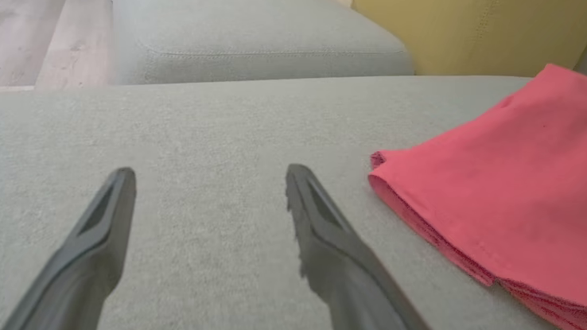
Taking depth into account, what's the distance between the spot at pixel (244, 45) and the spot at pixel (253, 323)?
Approximately 0.542 meters
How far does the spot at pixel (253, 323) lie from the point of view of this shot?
Approximately 0.203 meters
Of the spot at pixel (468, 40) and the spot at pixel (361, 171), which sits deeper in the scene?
The spot at pixel (468, 40)
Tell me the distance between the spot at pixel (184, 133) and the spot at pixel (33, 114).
Approximately 0.148 meters
